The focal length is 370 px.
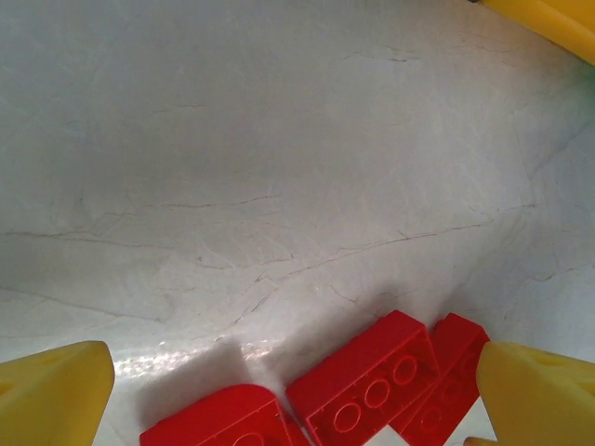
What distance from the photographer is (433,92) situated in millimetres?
167

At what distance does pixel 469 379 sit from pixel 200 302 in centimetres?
13.7

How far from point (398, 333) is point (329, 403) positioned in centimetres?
4.2

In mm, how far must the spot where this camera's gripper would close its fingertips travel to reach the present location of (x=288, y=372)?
70

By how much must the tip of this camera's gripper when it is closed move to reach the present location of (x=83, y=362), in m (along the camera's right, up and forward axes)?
(-0.048, 0.004, -0.011)

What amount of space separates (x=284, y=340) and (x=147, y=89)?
4.27 inches

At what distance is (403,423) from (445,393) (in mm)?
28

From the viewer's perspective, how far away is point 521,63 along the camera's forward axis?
0.621 feet

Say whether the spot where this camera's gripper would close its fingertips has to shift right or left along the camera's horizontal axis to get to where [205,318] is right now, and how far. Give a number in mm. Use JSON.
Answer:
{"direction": "left", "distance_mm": 33}

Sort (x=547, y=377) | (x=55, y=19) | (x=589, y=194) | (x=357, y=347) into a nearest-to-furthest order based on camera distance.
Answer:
(x=547, y=377)
(x=55, y=19)
(x=357, y=347)
(x=589, y=194)

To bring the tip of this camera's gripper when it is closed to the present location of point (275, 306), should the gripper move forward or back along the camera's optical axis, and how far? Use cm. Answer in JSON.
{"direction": "forward", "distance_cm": 5.7}

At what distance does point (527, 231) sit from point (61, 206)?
0.234 meters

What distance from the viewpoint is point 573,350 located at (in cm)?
25.9

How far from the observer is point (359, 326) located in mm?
170

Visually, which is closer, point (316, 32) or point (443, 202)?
point (316, 32)

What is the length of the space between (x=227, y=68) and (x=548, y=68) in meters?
0.182

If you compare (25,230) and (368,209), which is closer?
(25,230)

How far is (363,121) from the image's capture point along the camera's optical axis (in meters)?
0.154

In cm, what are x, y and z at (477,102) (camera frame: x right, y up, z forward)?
(9.2, 6.0, 18.0)

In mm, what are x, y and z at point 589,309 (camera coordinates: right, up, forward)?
(214, -62, 260)

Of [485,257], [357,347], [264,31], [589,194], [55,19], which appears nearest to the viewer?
[55,19]

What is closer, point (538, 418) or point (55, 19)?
point (538, 418)

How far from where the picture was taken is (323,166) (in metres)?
0.149

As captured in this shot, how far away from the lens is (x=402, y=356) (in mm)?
156

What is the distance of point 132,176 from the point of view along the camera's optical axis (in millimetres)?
119

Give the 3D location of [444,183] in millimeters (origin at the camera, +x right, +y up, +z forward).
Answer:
(75, 20, 179)

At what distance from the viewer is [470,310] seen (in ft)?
0.666
